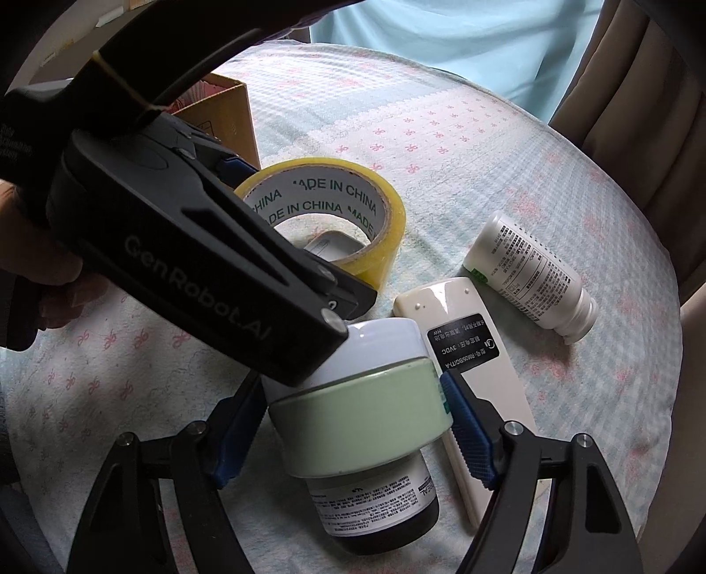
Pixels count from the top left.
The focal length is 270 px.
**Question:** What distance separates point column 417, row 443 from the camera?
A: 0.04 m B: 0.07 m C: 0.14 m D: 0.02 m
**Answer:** B: 0.07 m

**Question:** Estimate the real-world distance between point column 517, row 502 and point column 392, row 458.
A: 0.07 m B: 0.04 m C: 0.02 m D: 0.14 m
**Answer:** B: 0.04 m

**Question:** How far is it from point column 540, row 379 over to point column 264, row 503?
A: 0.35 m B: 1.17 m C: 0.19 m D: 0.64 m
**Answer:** C: 0.19 m

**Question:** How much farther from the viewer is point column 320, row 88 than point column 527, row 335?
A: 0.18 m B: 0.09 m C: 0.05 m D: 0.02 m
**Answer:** A: 0.18 m

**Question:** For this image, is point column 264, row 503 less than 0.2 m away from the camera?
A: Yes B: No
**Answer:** A: Yes

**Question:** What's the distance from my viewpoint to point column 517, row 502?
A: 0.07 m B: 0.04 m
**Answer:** B: 0.04 m

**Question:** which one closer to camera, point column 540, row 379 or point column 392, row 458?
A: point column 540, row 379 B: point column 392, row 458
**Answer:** B: point column 392, row 458

